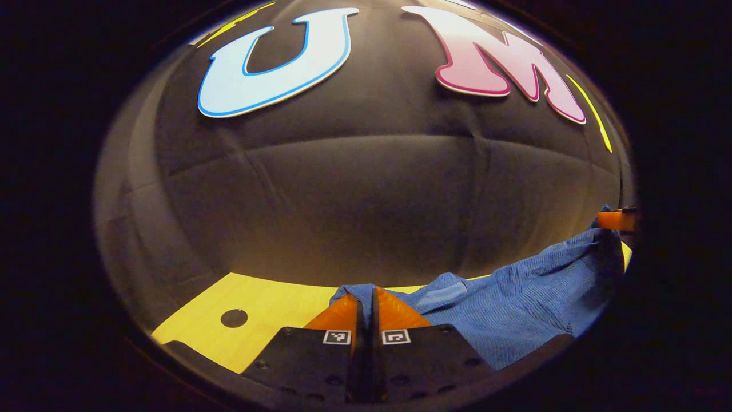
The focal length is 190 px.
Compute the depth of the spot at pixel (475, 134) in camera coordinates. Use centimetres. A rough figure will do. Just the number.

16

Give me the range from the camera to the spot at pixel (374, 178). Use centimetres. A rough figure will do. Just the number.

20

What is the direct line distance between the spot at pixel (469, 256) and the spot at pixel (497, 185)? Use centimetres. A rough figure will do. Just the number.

12

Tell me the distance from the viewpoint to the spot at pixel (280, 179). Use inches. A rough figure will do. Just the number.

8

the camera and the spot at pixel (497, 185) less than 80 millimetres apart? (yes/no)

no

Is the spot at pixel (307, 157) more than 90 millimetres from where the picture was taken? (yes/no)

yes

